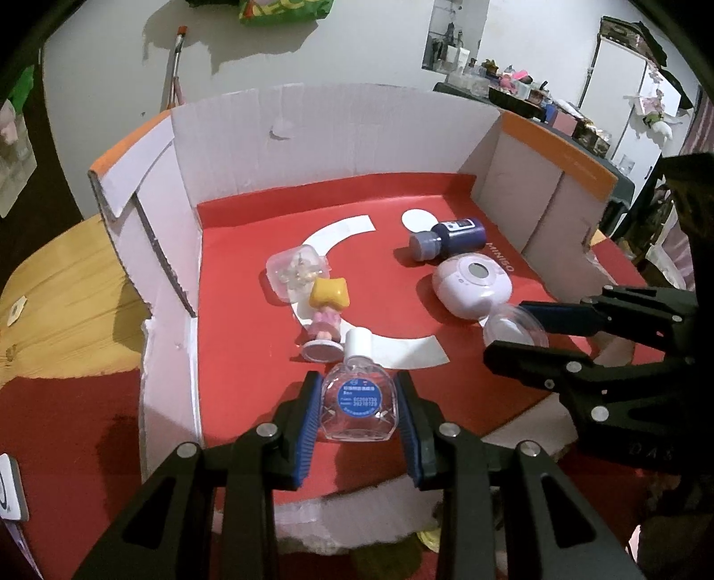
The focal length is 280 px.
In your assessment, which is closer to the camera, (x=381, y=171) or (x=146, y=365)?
(x=146, y=365)

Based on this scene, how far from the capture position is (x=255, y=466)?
6.1 centimetres

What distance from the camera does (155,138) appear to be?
0.09m

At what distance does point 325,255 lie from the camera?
18.7 cm

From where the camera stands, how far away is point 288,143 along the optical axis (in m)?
0.17

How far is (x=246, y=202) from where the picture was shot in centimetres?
18.7

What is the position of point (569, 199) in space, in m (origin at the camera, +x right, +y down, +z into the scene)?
(0.165, -0.085, 0.153)

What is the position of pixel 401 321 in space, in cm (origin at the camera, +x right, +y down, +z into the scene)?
(2.6, 0.7, 16.0)

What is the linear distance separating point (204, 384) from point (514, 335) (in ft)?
0.56

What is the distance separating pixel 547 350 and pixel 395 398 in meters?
0.07

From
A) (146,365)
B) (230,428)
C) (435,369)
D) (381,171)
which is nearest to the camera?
(146,365)

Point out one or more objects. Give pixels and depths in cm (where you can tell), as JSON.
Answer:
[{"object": "wooden table", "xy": [58, 290]}, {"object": "open cardboard box", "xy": [311, 134], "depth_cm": 16.7}, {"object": "small clear bottle", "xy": [357, 396]}, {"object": "yellow-haired doll", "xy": [327, 312], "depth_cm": 14.1}, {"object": "clear capsule", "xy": [297, 272]}]

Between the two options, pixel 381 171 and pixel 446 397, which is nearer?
pixel 446 397

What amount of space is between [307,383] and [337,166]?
0.17 meters

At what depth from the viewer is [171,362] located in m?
0.10

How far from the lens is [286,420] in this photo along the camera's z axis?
0.280ft

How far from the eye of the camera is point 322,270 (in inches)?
6.26
